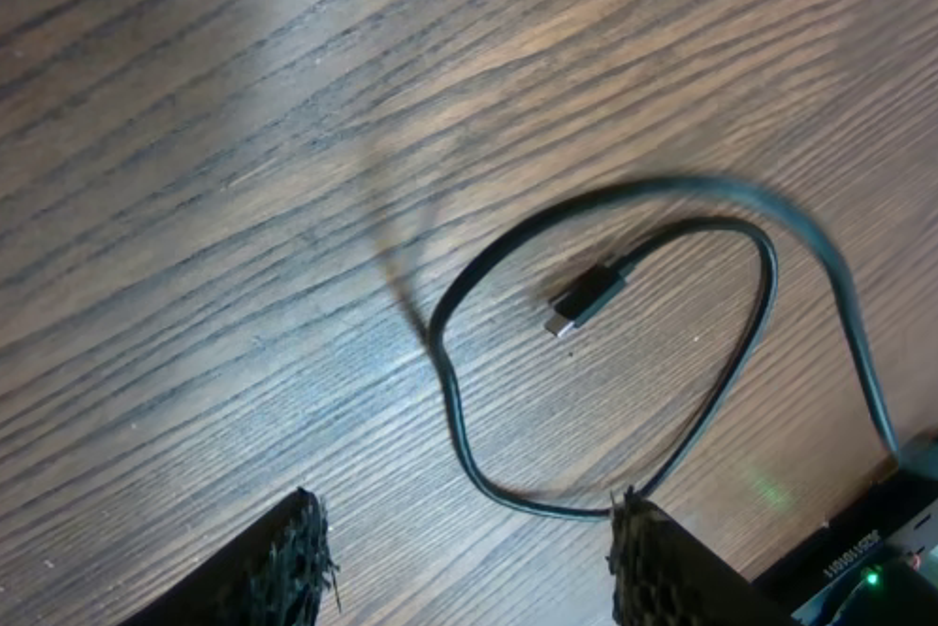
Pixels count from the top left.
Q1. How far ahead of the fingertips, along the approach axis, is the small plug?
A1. 11.8 centimeters ahead.

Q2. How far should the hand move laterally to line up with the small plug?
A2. Looks like 4.0 centimeters right.

